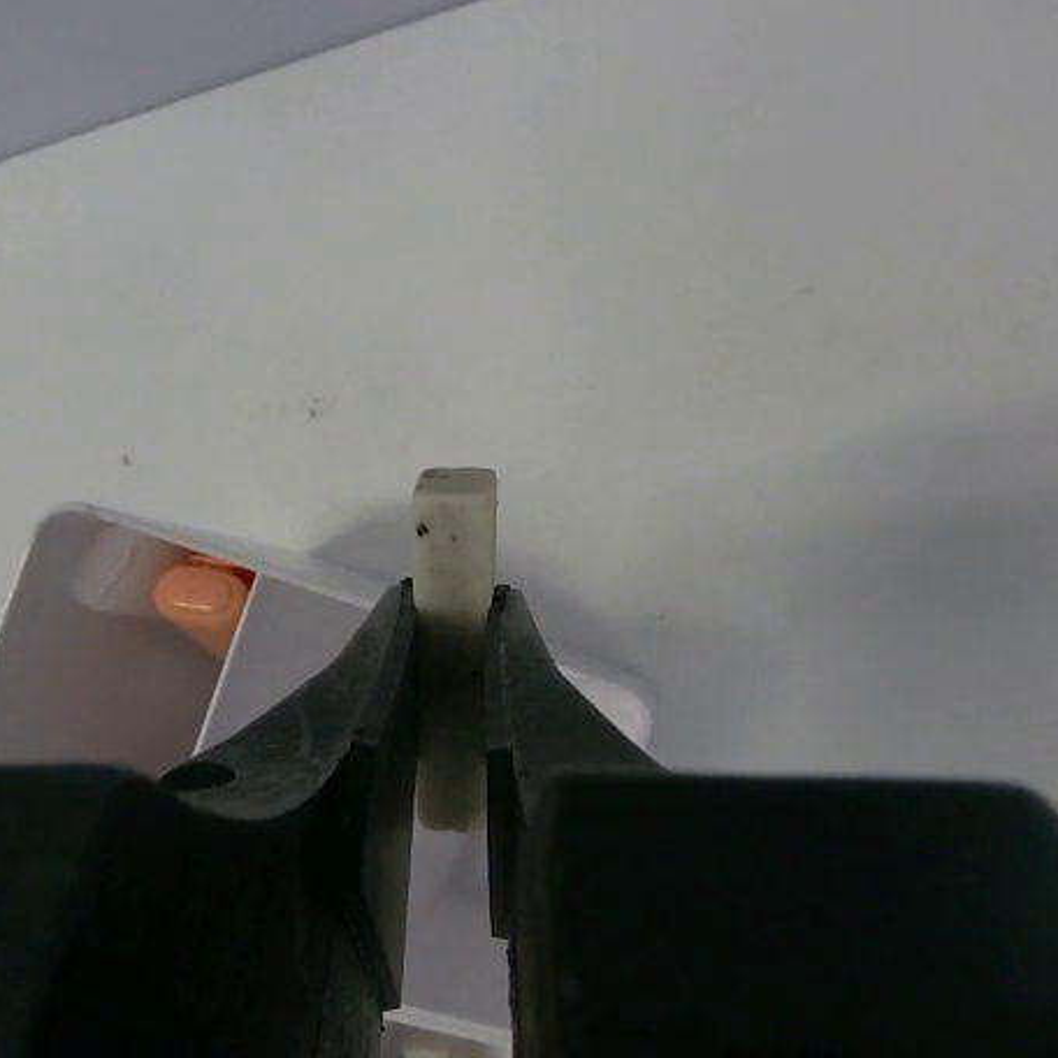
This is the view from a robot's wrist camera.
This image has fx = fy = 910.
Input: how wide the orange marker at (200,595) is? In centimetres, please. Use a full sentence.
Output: A grasp on the orange marker at (200,595) requires a jaw opening of about 2.2 centimetres.
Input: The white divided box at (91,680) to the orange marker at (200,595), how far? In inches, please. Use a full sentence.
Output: The orange marker at (200,595) lies at a distance from the white divided box at (91,680) of about 1.8 inches.
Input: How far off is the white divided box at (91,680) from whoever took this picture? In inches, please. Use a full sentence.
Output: The distance between the lens and the white divided box at (91,680) is 9.3 inches.
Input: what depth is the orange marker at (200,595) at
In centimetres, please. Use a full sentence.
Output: The camera sees the orange marker at (200,595) at a depth of 22.0 centimetres.
